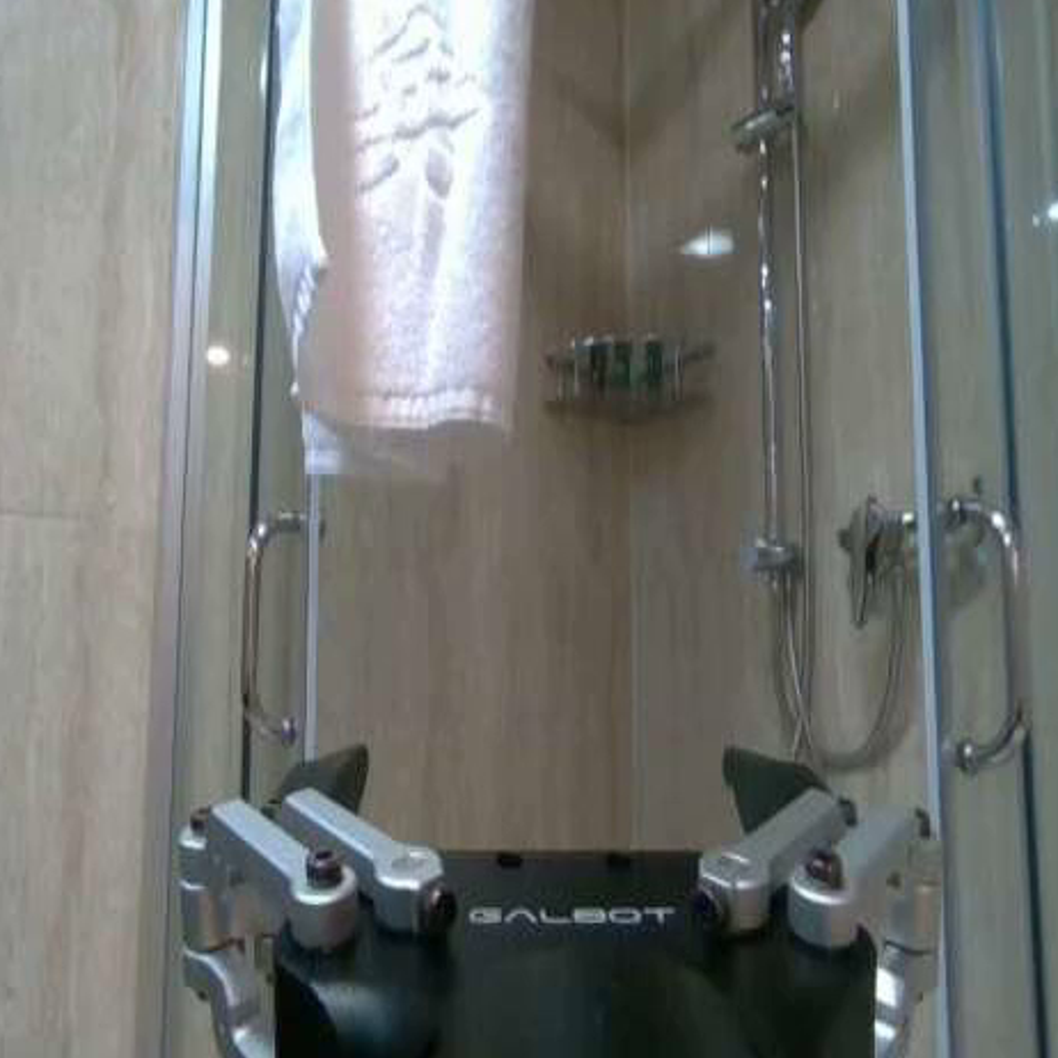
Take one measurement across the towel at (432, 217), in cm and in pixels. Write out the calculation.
Physical size ≈ 15.2 cm
Edges: (276, 212), (521, 220)
Apparent size = sqrt((521 - 276)^2 + (220 - 212)^2) = 245 px
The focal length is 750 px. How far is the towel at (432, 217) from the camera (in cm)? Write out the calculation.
Distance = focal length * physical size / apparent size = 750 * 15.2 / 245 = 46.5 cm
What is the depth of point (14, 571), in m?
0.945
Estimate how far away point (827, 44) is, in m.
1.177
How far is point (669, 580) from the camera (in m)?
1.400
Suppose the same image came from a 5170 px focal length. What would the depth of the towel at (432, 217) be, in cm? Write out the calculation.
Distance = focal length * physical size / apparent size = 5170 * 15.2 / 245 = 320.8 cm
